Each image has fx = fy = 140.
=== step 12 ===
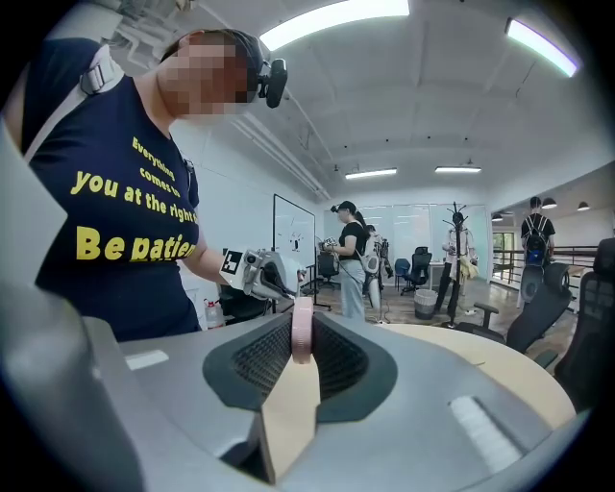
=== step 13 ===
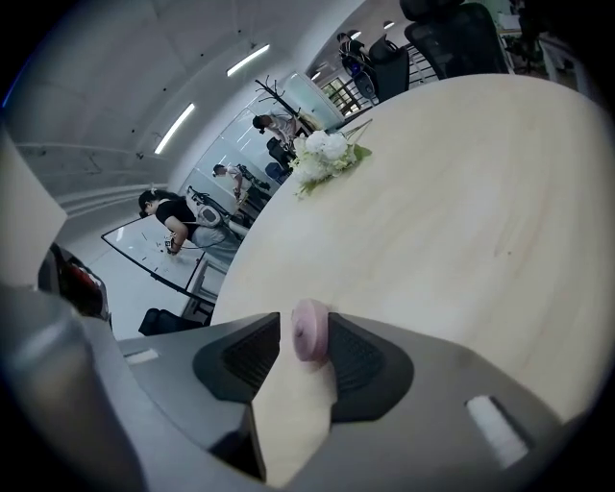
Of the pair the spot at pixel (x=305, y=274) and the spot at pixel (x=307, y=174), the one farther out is the spot at pixel (x=307, y=174).
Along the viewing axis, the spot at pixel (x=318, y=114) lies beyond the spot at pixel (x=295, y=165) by 335.5 centimetres.
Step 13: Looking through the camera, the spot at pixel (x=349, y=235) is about 16.2 centimetres away.
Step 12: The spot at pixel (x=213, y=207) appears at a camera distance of 172.0 centimetres.
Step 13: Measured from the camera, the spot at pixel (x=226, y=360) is 4.9 centimetres away.
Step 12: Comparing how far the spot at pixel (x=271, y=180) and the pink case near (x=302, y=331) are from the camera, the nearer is the pink case near (x=302, y=331).
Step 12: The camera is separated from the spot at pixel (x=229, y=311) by 147.7 centimetres.
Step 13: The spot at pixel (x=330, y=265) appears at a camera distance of 15.8 centimetres.
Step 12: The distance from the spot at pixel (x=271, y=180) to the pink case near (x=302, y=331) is 315.7 centimetres.
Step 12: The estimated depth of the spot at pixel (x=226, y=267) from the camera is 29.9 centimetres.
